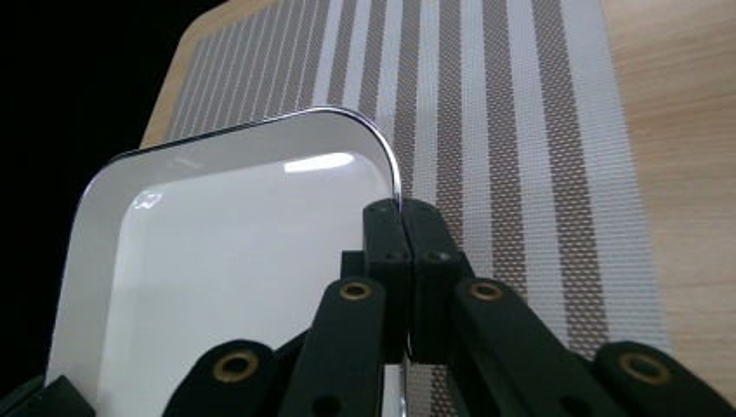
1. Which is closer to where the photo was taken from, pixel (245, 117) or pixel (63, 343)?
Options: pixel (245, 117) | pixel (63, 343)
pixel (63, 343)
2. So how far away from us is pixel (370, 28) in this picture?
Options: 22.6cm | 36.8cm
22.6cm
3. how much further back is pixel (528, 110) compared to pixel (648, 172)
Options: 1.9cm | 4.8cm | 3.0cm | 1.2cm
3.0cm
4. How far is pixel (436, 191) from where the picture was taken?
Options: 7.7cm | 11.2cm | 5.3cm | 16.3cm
16.3cm
